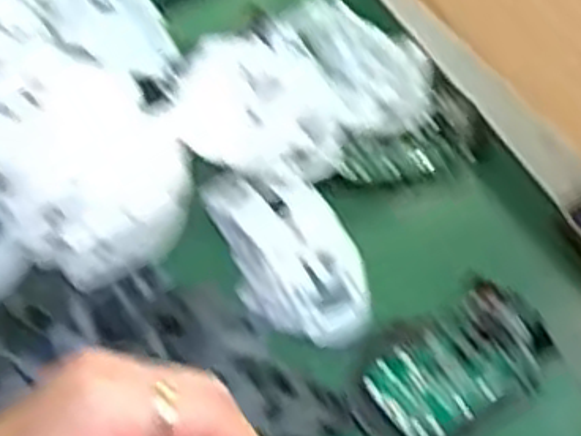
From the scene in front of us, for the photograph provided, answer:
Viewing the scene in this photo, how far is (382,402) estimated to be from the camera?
1.726ft

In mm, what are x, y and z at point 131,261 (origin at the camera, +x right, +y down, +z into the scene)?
(-84, 23, 543)

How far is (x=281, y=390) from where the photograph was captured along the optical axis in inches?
19.89

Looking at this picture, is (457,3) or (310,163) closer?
(457,3)

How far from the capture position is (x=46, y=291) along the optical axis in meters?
0.534

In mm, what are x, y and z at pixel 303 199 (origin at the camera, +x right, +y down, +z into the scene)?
(7, -10, 571)

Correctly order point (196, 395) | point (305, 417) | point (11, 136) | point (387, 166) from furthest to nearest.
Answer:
point (387, 166) → point (11, 136) → point (305, 417) → point (196, 395)

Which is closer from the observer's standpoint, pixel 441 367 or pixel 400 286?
pixel 441 367

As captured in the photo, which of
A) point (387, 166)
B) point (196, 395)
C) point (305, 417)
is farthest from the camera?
point (387, 166)

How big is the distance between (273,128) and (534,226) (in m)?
0.175

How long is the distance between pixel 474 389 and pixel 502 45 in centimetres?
21.5

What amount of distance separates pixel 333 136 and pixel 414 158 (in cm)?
5.8

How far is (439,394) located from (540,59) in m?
0.208

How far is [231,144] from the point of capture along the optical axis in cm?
56.1

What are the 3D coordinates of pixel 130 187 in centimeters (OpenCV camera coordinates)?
(-8.3, -1.6, 53.2)

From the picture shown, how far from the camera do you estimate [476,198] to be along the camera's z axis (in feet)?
2.102

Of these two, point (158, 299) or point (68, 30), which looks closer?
point (158, 299)

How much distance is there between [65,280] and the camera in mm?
530

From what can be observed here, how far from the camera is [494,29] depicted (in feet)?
1.260

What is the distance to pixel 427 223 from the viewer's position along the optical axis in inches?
24.85

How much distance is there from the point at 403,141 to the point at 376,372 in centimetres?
15.5

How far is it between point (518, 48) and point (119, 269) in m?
0.248

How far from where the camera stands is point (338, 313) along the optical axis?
55.2 cm
